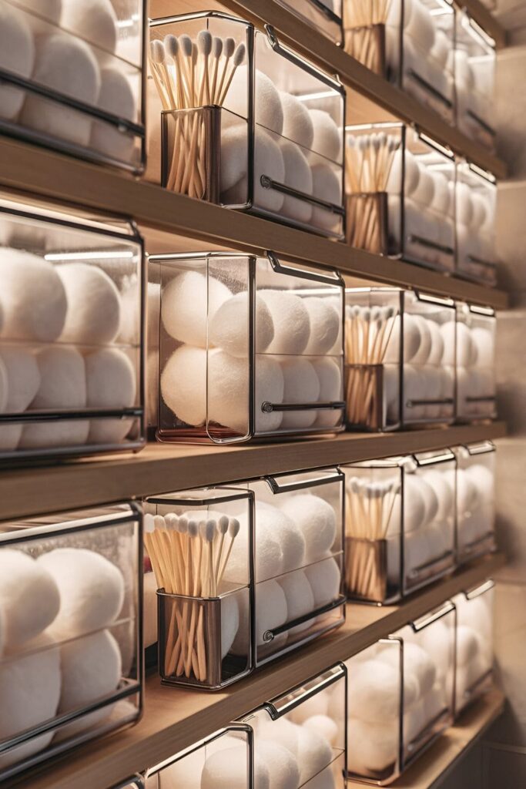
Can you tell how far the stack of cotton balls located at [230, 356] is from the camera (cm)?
69.0
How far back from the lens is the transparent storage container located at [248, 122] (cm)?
68.2
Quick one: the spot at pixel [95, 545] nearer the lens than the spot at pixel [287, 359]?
yes
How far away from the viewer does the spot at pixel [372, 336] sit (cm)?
87.1
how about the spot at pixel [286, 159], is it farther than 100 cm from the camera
no
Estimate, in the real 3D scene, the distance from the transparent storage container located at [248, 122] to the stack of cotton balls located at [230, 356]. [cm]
11.2
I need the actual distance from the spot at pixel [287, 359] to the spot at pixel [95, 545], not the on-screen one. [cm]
17.6
